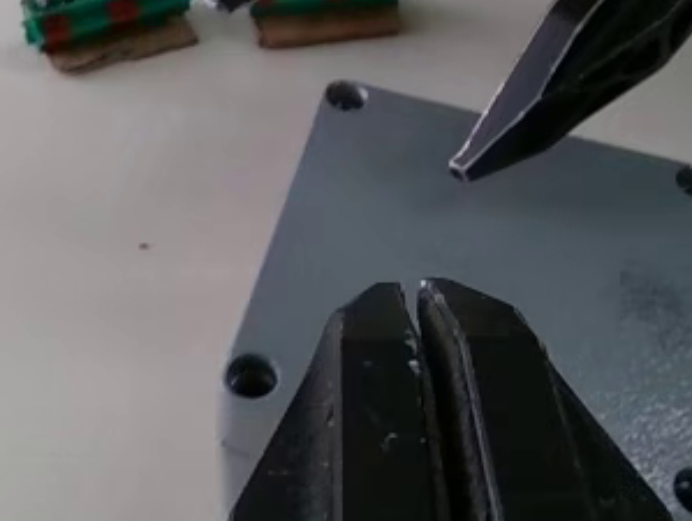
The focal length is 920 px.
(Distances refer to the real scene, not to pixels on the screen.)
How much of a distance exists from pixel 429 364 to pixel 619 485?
0.02 meters

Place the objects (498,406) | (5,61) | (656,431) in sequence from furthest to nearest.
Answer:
(5,61) → (656,431) → (498,406)

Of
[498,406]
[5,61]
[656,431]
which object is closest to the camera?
[498,406]

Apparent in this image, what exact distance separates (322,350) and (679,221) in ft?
0.33

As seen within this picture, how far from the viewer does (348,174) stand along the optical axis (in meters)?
0.15

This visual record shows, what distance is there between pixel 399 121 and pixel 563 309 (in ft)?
0.15

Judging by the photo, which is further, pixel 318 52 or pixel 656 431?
pixel 318 52

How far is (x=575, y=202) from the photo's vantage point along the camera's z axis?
15.8 cm

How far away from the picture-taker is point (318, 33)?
0.870 feet

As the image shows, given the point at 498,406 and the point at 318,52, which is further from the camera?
the point at 318,52

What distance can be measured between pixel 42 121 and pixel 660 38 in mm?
158

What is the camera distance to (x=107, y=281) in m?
0.21

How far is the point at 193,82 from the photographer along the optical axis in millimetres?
253

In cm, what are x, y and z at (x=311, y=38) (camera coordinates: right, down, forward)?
(-1.0, -6.5, 26.4)

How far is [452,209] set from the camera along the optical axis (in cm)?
14.9

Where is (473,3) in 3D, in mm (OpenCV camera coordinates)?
(40, -81, 284)

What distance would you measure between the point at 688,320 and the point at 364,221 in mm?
56

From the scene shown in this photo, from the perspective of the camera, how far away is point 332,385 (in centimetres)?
7.4

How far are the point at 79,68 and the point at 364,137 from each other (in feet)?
0.41

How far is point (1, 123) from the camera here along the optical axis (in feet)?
0.78

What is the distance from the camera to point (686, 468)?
13.1 cm

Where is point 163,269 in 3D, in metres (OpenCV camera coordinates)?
(-0.043, 0.002, 0.215)
